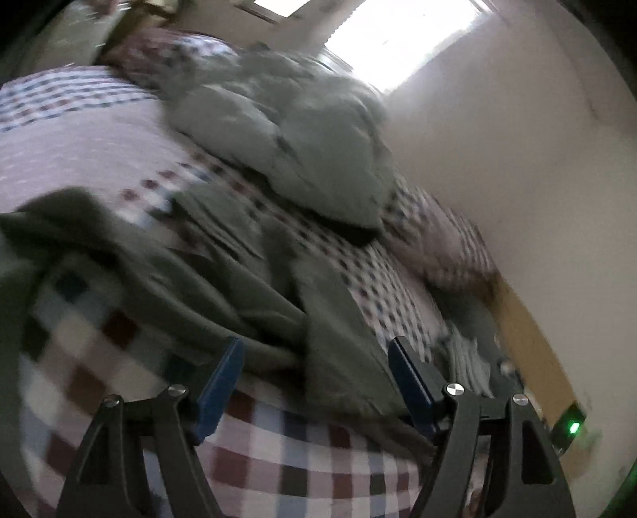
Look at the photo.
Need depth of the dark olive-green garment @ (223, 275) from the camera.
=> ~18.1 cm
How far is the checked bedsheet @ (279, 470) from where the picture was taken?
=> ~13.5 cm
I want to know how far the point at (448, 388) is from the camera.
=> ~7.2 cm
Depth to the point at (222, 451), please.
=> ~12.1 cm
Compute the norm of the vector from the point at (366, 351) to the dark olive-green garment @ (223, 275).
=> ~14.3 cm
